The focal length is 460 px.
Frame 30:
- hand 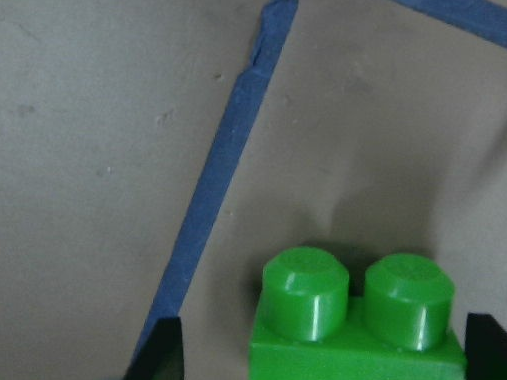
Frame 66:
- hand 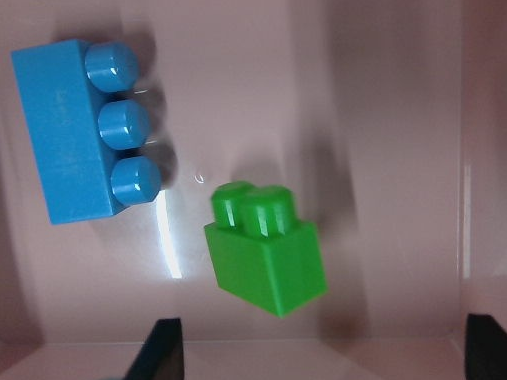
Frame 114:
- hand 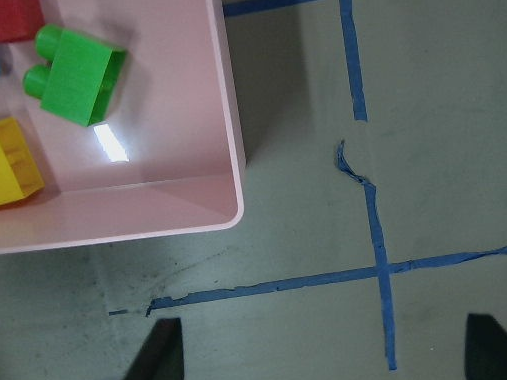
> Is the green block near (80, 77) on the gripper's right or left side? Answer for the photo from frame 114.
Left
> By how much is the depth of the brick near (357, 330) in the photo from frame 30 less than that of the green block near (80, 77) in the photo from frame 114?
201 millimeters
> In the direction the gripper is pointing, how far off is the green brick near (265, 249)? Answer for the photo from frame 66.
About 53 millimeters
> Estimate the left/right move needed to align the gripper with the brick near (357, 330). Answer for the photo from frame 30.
9 millimeters right
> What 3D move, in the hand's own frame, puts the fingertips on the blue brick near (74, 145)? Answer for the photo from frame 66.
125 millimeters left, then 58 millimeters up, then 91 millimeters forward
